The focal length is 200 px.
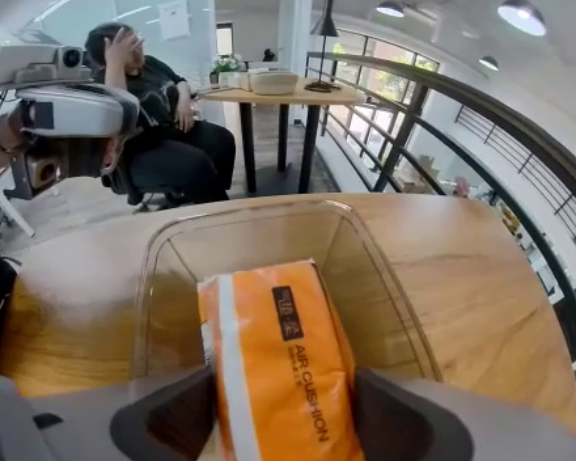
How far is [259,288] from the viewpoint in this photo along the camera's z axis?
0.09 meters

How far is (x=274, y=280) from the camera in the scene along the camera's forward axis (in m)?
0.09

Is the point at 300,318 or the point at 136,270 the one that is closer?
the point at 300,318

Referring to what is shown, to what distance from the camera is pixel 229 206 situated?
286mm

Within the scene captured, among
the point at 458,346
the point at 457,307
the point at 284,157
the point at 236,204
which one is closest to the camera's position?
the point at 458,346

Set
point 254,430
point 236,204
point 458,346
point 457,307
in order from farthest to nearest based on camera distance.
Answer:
point 236,204 → point 457,307 → point 458,346 → point 254,430

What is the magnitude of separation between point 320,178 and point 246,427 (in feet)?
6.11

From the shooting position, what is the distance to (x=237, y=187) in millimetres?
1718

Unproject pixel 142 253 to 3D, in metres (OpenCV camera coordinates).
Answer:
(-0.189, 0.023, 0.221)

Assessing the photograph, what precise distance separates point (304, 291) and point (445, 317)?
0.698 ft

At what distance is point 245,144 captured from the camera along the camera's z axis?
1313mm

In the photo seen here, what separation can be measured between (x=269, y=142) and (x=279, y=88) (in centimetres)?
158.2

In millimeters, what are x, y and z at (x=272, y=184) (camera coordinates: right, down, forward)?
(-127, -400, 1714)

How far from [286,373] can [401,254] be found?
9.16 inches

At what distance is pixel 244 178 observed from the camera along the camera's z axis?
1819mm

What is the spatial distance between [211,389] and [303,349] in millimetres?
44

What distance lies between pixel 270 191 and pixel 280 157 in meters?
0.37

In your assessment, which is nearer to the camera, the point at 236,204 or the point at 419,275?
the point at 419,275

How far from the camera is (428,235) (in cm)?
27.2

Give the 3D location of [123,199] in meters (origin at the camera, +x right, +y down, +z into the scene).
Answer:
(-1.618, -0.376, 1.662)

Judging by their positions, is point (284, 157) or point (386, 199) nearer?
point (386, 199)

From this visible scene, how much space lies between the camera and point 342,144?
1.87 metres

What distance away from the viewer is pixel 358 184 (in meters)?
1.53
